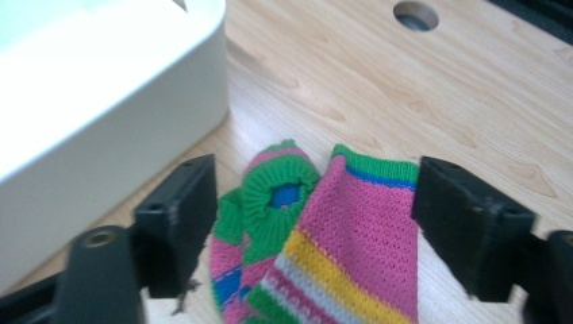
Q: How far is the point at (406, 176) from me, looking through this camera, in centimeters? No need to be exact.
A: around 21 cm
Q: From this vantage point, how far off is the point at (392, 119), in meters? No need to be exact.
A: around 0.25 m
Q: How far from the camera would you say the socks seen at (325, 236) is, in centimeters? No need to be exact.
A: around 15 cm
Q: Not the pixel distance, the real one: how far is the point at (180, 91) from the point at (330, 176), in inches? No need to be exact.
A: around 4 in
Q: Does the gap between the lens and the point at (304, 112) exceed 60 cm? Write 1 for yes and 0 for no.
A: 0
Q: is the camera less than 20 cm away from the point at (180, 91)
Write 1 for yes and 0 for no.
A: 1
